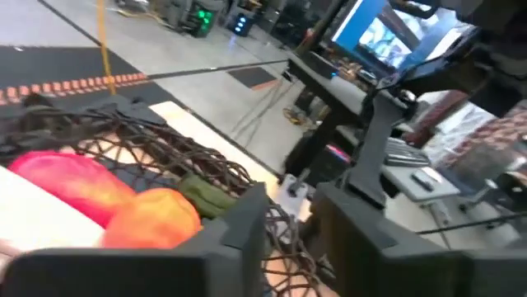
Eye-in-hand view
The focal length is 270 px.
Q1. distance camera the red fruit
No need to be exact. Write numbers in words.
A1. twenty-one centimetres

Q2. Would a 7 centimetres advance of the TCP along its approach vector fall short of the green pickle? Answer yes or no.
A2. yes

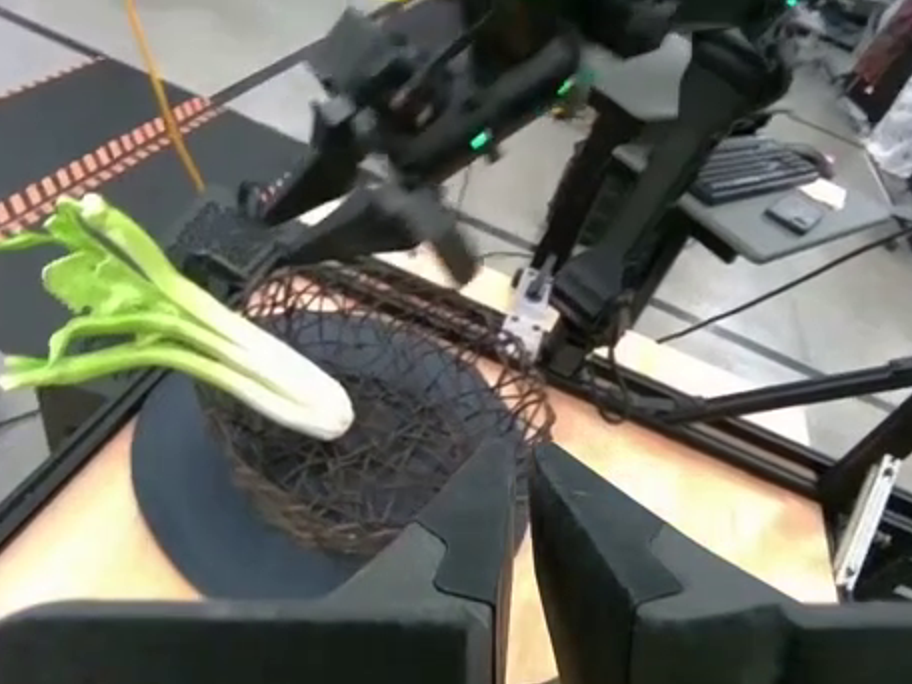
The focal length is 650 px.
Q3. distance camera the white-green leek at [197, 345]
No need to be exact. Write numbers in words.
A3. forty-six centimetres

